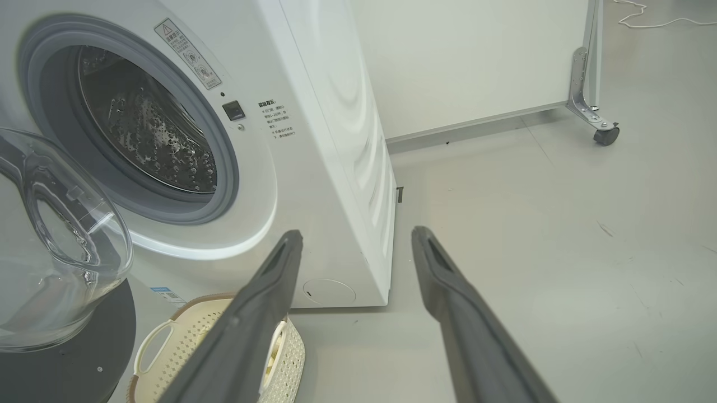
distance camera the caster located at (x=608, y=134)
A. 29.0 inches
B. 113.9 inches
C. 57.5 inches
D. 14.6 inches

A

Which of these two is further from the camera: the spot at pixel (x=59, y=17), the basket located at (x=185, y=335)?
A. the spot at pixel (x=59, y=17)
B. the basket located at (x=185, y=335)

B

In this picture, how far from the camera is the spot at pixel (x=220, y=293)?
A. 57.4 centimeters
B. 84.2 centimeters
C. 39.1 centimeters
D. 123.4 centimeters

A

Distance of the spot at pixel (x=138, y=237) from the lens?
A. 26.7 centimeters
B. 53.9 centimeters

B

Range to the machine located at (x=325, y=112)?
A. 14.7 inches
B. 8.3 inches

A

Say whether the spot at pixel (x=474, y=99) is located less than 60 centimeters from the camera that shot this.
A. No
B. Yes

A

